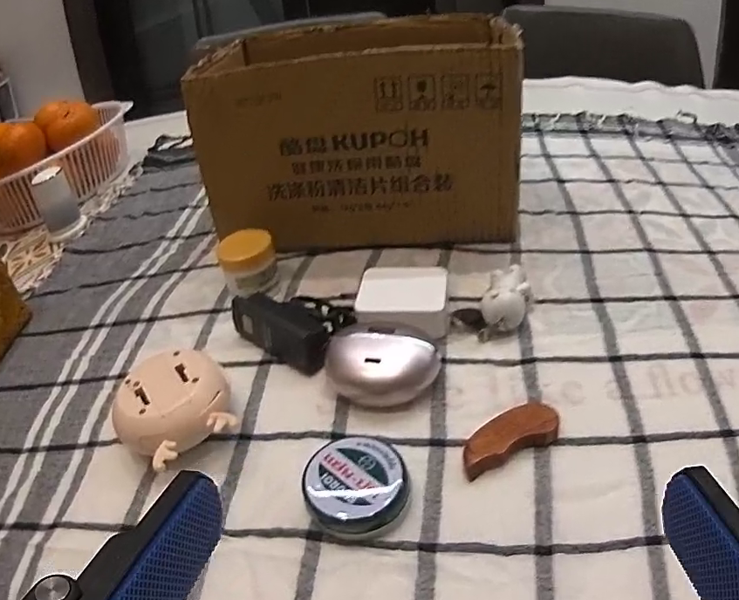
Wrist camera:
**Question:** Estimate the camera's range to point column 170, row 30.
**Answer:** Somewhere near 1.604 metres.

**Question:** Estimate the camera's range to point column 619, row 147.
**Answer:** Somewhere near 0.521 metres.

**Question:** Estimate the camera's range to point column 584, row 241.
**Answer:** Somewhere near 0.384 metres.

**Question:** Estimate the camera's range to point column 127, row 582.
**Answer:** Somewhere near 0.071 metres.

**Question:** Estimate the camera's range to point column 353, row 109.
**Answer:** Somewhere near 0.336 metres.

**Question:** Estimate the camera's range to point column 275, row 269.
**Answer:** Somewhere near 0.373 metres.

